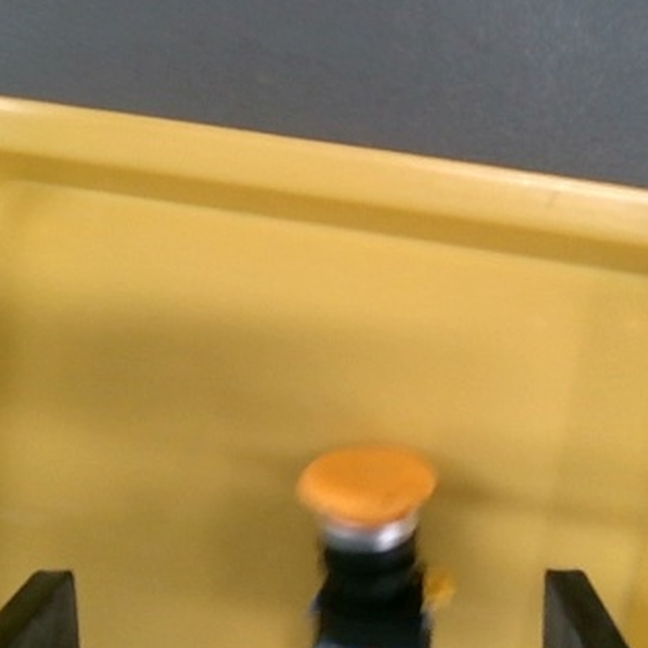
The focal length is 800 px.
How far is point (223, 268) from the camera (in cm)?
24.2
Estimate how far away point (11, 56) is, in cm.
24.2
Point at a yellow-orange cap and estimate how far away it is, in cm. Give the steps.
Pixel: (356, 484)
Edge pixels: (299, 485), (435, 485)
Apparent size = 435 - 299 = 136 px
True size ≈ 3.8 cm
Distance = focal length * true size / apparent size = 800 * 3.8 / 136 = 22.4 cm
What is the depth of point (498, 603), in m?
0.252
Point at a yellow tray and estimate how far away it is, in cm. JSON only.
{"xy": [116, 319], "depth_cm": 24.8}
